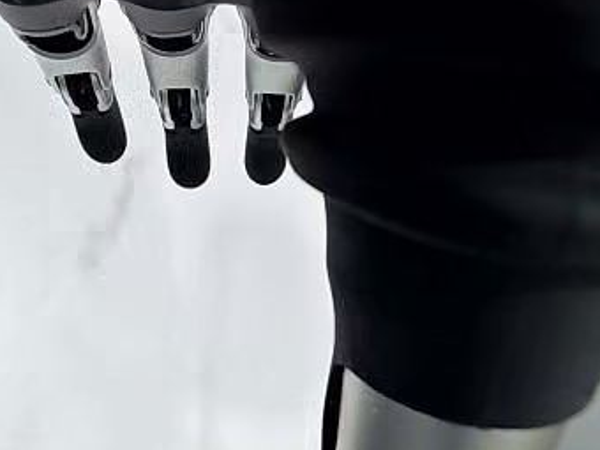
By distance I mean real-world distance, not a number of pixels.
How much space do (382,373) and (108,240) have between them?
302 millimetres

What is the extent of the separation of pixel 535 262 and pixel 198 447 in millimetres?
360

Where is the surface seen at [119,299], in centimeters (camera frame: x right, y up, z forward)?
(-11.7, -4.8, 34.0)

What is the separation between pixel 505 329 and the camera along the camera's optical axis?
0.06 metres

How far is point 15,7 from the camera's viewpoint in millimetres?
100

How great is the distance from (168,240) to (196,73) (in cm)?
23.9

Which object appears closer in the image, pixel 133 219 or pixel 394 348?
pixel 394 348

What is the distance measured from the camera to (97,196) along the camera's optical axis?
341 millimetres

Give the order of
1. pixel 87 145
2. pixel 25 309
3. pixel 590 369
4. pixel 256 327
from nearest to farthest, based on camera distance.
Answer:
pixel 590 369 < pixel 87 145 < pixel 25 309 < pixel 256 327

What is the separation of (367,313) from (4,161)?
28.6 cm

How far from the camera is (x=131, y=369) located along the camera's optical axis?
340 mm

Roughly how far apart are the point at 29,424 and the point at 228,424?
151 millimetres

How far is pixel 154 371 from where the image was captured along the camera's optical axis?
354 millimetres

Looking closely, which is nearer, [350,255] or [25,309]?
[350,255]

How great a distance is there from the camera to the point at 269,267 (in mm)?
455

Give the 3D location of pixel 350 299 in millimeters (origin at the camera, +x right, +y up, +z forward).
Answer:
(7, -10, 72)

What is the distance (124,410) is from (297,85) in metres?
0.26

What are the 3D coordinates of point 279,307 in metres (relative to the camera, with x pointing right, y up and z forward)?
(-0.018, -0.072, 0.455)

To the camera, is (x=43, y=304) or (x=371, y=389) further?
(x=43, y=304)

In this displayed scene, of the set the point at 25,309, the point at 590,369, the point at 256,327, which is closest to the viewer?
the point at 590,369

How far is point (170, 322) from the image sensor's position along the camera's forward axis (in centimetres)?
37.2

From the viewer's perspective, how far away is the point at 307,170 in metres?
0.07

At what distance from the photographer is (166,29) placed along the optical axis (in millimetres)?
129
